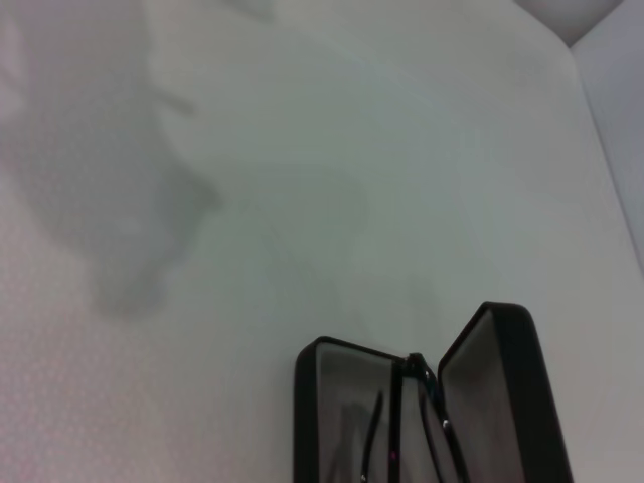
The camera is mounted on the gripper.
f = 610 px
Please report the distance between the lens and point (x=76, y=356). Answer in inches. 7.8
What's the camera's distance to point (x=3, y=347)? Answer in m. 0.187
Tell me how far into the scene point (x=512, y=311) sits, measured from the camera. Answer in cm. 21.0
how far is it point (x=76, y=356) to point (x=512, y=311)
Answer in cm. 14.5
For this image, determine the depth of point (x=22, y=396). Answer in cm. 18.4
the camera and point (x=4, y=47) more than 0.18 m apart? yes
